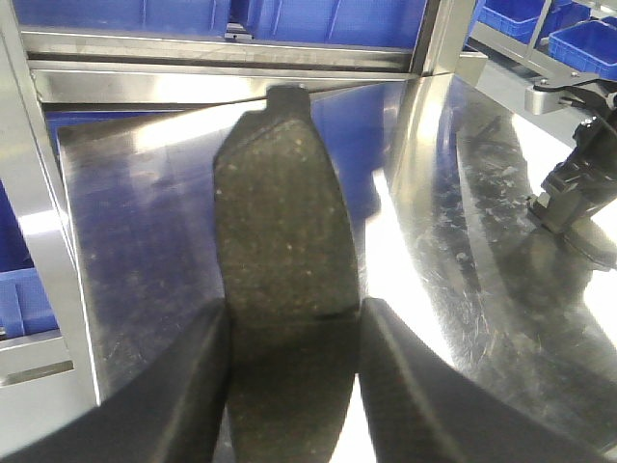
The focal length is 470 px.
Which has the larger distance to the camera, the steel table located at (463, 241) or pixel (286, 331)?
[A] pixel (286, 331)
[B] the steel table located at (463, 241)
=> B
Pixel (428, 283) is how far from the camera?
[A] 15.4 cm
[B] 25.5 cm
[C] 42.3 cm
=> C
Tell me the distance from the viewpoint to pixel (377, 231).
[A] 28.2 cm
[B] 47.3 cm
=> B
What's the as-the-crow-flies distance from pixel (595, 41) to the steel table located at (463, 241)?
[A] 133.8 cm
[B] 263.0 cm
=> B
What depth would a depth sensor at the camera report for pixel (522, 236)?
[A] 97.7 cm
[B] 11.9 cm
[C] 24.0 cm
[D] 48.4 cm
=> D
